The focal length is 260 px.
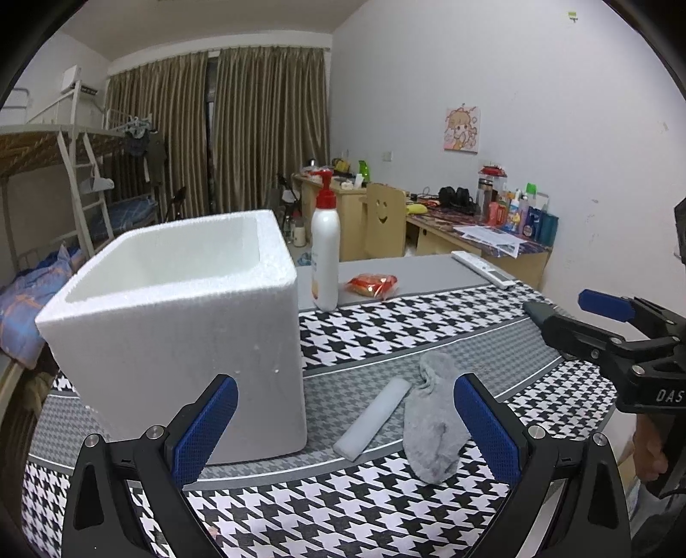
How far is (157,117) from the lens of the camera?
83.29 inches

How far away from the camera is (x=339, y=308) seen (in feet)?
1.269

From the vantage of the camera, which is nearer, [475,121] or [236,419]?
[236,419]

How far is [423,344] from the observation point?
32.1cm

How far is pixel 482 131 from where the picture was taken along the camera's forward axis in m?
1.081

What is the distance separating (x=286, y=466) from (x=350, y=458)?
52 millimetres

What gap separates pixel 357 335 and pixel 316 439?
0.156m

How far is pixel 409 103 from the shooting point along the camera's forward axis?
1.558 metres

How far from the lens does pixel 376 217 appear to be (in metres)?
1.237

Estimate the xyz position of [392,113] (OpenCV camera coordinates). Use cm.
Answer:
(39.1, -154.4, 178.1)

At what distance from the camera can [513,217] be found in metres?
0.948

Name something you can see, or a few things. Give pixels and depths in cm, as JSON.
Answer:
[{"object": "white foam box", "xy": [180, 339], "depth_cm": 10.6}, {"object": "pale foam strip", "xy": [373, 423], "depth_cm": 21.1}, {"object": "table", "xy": [429, 326], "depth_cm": 35.6}, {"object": "grey sock", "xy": [433, 425], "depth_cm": 20.1}]

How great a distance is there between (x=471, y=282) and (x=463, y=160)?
1.191m

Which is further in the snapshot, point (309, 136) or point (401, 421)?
point (309, 136)

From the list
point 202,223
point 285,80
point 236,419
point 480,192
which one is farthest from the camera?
point 285,80

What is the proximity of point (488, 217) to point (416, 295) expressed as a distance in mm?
921

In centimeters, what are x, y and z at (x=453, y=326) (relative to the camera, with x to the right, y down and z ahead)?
(15.6, 3.9, 35.9)

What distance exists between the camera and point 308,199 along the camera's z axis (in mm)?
2521
